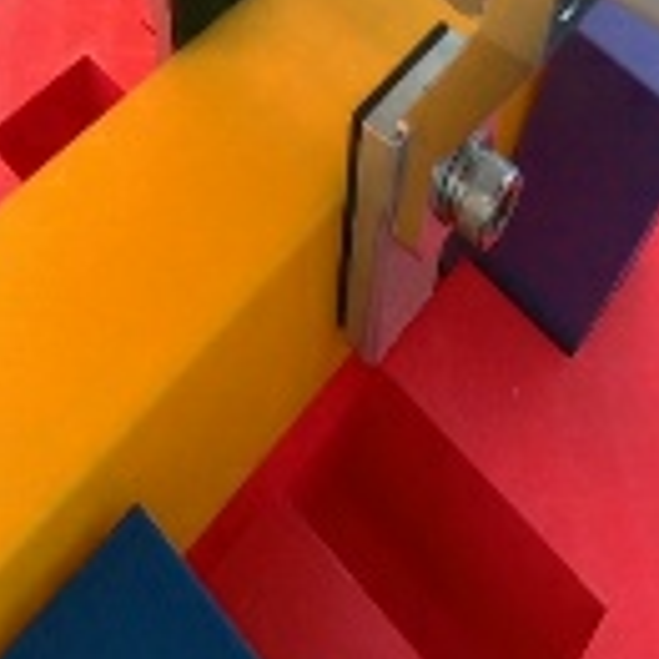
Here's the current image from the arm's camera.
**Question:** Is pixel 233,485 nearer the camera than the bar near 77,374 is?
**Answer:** no

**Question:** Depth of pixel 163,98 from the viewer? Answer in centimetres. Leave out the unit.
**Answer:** 12.3

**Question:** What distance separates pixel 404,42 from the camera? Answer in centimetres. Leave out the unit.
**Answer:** 13.8

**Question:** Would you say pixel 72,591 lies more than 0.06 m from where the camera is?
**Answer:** yes

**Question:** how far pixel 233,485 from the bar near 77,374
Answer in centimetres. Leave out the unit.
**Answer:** 4.1

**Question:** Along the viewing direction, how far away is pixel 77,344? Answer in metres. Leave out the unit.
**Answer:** 0.097

